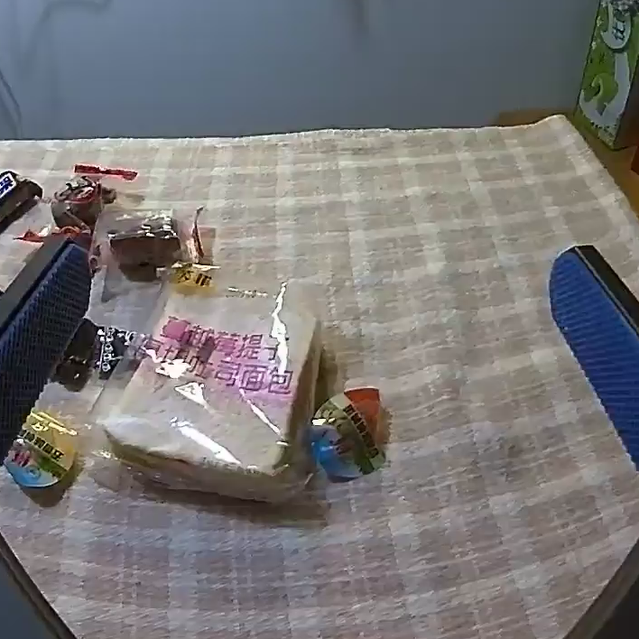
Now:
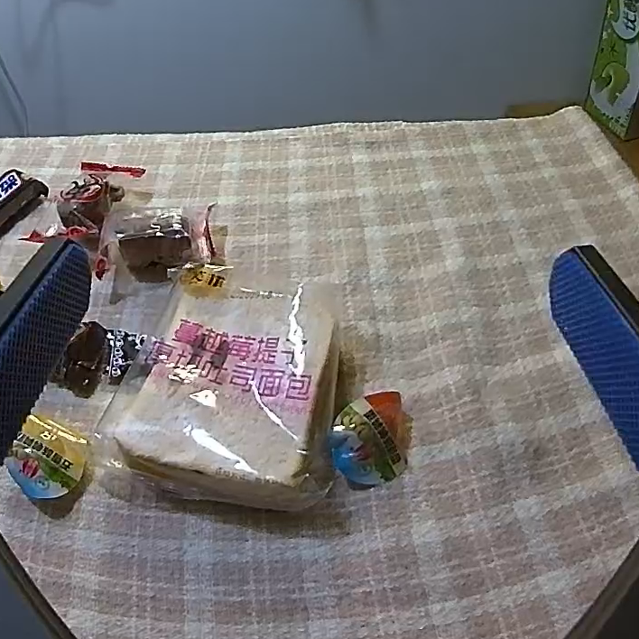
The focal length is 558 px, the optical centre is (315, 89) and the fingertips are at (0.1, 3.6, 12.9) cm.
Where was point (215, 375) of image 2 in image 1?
[201, 369]
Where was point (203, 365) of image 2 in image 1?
[189, 360]
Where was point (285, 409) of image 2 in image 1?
[268, 403]
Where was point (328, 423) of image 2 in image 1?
[309, 417]
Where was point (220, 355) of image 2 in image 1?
[206, 350]
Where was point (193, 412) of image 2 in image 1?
[179, 404]
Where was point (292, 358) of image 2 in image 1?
[275, 354]
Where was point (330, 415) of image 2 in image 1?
[311, 410]
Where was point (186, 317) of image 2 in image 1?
[174, 314]
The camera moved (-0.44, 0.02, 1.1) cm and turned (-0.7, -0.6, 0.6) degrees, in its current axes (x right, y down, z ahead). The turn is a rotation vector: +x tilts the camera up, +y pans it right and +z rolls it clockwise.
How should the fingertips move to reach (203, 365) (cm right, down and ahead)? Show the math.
In image 1: (189, 360)
Lens distortion: large, but it has little effect on this depth
Corrected for the turn = (189, 360) rotated by (0.7, 0.6, -0.6) degrees = (199, 352)
Shift in y = 352 - 365 = -13 px
Pixels from centre = 352 - 89 = 263 px
Depth = (focal length * move down - pixels from centre * move ahead) / shift = (558 * 0.02 - 263 * 1.1) / (-13) = (11.16 - 289.3) / (-13) = -278.14 / (-13) = 21.4 cm
Right of the camera: about -4.8 cm
Down from the camera: about 11.8 cm
From the fingertips = (right, down, depth) - fingertips = (-4.8, 11.8, 21.4) - (0.1, 3.6, 12.9) = (-4.9, 8.2, 8.5) cm
Between the fingers? no
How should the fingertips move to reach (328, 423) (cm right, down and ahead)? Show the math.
In image 1: (309, 417)
Lens distortion: too large to triangulate
Depth by eye: about 20.7 cm
Right of the camera: about 0.6 cm
Down from the camera: about 14.3 cm
From the fingertips = (right, down, depth) - fingertips = (0.6, 14.3, 20.7) - (0.1, 3.6, 12.9) = (0.5, 10.7, 7.8) cm
Between the fingers? no
